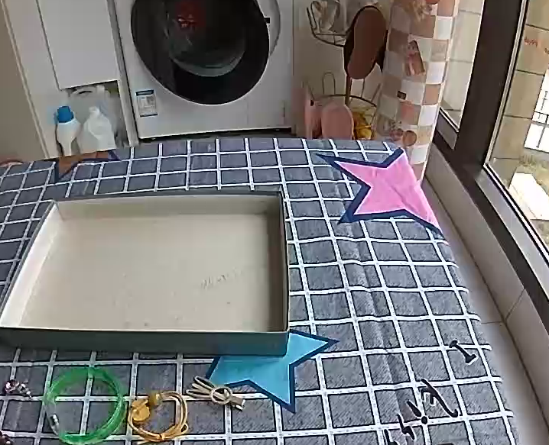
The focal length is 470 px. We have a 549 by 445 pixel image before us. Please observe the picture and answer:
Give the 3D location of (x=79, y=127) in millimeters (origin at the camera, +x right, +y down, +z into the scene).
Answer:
(-674, -363, 1555)

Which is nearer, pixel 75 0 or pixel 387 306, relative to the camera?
pixel 387 306

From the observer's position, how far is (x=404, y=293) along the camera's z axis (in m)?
0.492

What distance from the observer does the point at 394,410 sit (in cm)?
38.4

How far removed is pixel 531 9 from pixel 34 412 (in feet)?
4.615

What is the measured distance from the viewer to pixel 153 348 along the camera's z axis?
0.419 m

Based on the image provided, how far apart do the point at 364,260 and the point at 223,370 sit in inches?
8.22

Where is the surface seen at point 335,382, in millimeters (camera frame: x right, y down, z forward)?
(57, 143, 406)

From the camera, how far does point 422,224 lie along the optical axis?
1.921 feet

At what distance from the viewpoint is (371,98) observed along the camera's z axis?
1.711 meters

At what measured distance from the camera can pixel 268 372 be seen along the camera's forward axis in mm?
413

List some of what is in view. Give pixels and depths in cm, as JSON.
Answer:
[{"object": "tray", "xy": [147, 339], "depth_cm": 40.8}]

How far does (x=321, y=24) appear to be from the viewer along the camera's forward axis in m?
1.472

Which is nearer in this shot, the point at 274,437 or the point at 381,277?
the point at 274,437

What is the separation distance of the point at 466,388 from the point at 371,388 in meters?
0.097

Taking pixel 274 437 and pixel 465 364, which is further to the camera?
pixel 465 364

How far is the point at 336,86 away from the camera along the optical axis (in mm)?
1713

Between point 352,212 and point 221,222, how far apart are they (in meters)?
0.166
